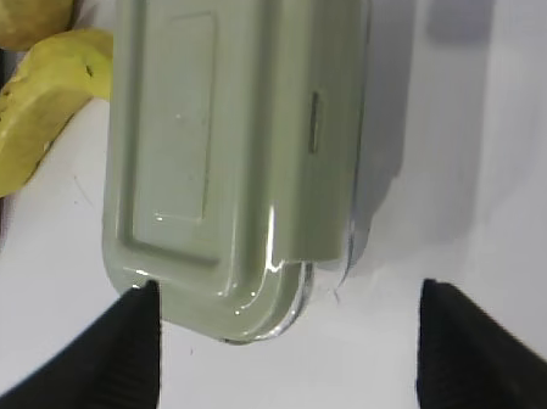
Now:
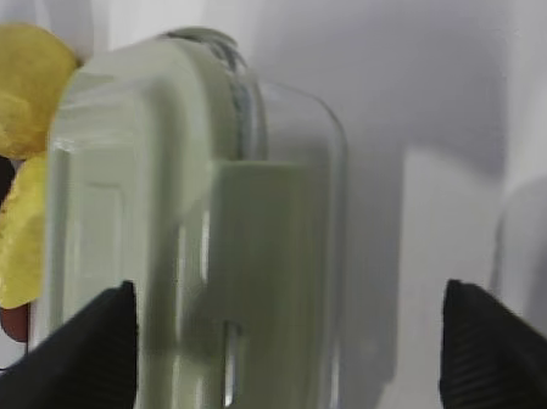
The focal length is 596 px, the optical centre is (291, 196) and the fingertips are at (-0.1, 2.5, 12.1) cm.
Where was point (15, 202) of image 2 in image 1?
[21, 82]
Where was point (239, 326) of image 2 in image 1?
[322, 102]
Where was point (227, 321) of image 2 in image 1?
[316, 93]
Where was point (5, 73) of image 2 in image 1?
out of view
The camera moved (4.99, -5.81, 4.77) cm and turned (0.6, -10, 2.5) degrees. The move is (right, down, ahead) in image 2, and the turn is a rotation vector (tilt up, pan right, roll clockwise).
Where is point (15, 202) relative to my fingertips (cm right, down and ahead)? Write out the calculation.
Same point in image 1: (21, 82)
Lens distortion: small
Without the rotation = (21, 82) rotated by (-0.6, 10, -2.5) degrees = (134, 104)
Parallax in x = 134 - 15 = 119 px
Pixels from centre = 134 - 291 = -157 px
Depth = (focal length * move right - pixels from centre * move ahead) / parallax = (596 * 4.99 - (-157) * 4.77) / 119 = (2974.04 - (-748.89)) / 119 = 3722.93 / 119 = 31.3 cm
Right of the camera = (x - centre x) * depth / focal length = (15 - 291) * 31.3 / 596 = -14.5 cm
Down from the camera = (y - centre y) * depth / focal length = (202 - 196) * 31.3 / 596 = 0.3 cm
From the fingertips = (right, down, depth) - fingertips = (-14.5, 0.3, 31.3) - (-0.1, 2.5, 12.1) = (-14.4, -2.2, 19.2) cm
Is that point where the fingertips would close? no
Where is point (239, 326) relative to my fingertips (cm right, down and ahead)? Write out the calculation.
Same point in image 1: (322, 102)
Lens distortion: small
Without the rotation = (322, 102) rotated by (-0.6, 10, -2.5) degrees = (424, 103)
Parallax in y = 103 - 326 = -223 px
Pixels from centre = 103 - 196 = -93 px
Depth = (focal length * move down - pixels from centre * move ahead) / parallax = (596 * (-5.81) - (-93) * 4.77) / (-223) = (-3462.76 - (-443.61)) / (-223) = -3019.15 / (-223) = 13.5 cm
Right of the camera = (x - centre x) * depth / focal length = (239 - 291) * 13.5 / 596 = -1.2 cm
Down from the camera = (y - centre y) * depth / focal length = (326 - 196) * 13.5 / 596 = 2.9 cm
From the fingertips = (right, down, depth) - fingertips = (-1.2, 2.9, 13.5) - (-0.1, 2.5, 12.1) = (-1.1, 0.4, 1.4) cm
Is that point where the fingertips would close? maybe
